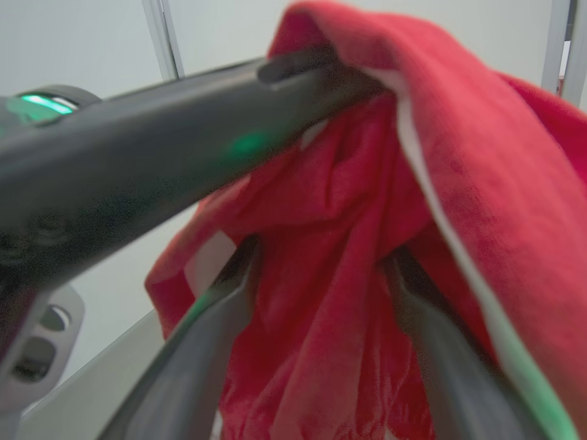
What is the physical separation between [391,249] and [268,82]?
0.205 feet

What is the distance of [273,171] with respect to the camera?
0.09 meters

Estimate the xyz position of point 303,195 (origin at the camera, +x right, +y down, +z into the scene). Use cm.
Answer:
(0.3, -0.7, 8.9)

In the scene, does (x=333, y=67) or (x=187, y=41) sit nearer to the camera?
(x=333, y=67)

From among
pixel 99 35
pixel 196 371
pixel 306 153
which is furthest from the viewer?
pixel 99 35

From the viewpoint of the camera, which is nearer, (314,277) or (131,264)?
(314,277)

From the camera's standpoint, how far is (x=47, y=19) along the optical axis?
594 mm

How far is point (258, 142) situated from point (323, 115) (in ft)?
0.07

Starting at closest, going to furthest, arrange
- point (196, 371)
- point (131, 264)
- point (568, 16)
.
1. point (196, 371)
2. point (568, 16)
3. point (131, 264)

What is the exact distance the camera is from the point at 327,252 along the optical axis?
0.317 ft

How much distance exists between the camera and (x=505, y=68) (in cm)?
61.1

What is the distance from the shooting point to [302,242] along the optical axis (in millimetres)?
99

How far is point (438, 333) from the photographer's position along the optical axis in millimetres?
70

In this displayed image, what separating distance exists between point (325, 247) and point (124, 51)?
2.904 ft

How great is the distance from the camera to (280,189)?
92 mm

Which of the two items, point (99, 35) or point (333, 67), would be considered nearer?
point (333, 67)

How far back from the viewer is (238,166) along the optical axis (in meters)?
0.07

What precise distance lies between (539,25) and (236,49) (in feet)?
2.35

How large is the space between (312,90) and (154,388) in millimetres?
74

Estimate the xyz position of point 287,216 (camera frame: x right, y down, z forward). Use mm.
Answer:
(-2, -1, 95)

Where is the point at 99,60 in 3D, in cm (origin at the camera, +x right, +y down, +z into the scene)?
(-44.5, -36.8, 69.7)

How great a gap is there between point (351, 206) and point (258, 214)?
1.21 inches

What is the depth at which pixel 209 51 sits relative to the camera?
0.86 m
